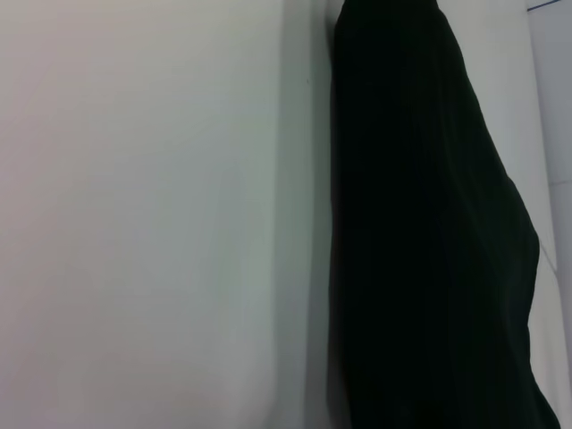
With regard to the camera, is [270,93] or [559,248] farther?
[559,248]

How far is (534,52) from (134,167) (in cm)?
109.1

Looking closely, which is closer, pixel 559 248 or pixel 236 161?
pixel 236 161

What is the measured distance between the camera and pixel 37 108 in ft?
0.398

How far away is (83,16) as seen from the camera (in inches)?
5.39

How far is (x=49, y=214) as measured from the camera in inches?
4.71

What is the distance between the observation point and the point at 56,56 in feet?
0.420

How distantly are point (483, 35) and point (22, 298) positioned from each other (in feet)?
2.020

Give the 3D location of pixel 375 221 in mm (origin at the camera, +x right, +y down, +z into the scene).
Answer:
(39, 1, 219)

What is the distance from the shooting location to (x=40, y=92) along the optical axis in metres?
0.123

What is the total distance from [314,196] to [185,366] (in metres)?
0.100

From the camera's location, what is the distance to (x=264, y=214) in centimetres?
19.0

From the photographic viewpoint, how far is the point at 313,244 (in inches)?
8.55

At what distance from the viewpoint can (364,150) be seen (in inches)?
9.23

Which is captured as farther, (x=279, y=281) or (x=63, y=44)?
(x=279, y=281)

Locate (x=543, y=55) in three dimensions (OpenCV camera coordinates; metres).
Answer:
(0.499, -0.307, 1.040)

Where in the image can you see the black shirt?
[429,232]
